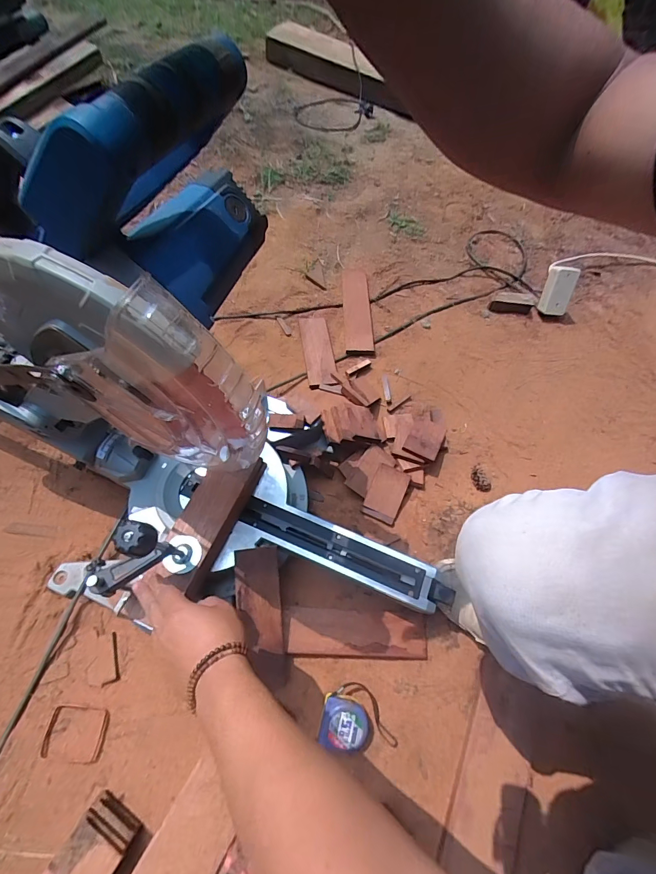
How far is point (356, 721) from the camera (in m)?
0.525
